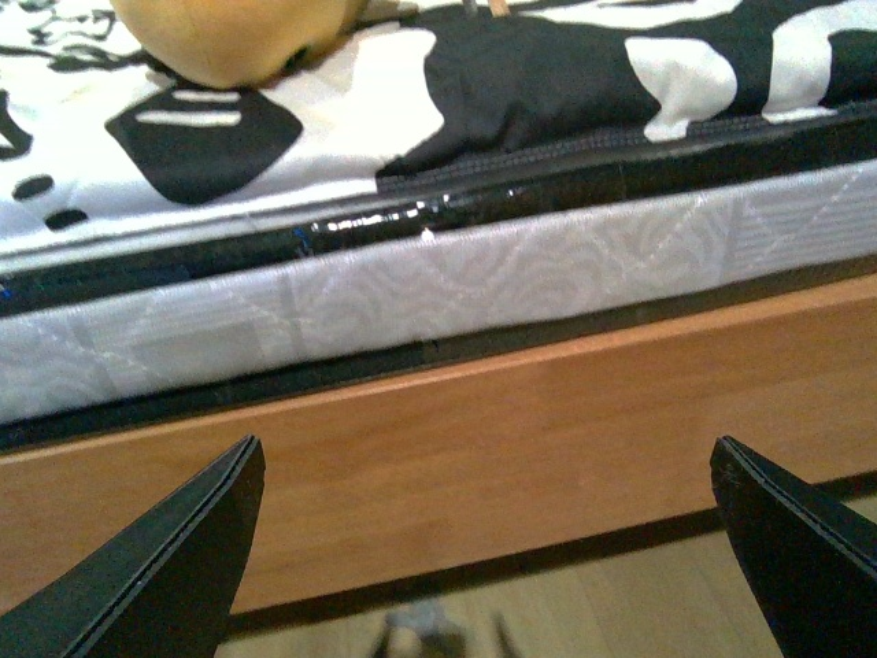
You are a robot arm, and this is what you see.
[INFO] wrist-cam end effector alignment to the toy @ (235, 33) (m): left by 0.090 and up by 0.066
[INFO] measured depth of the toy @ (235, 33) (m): 0.217
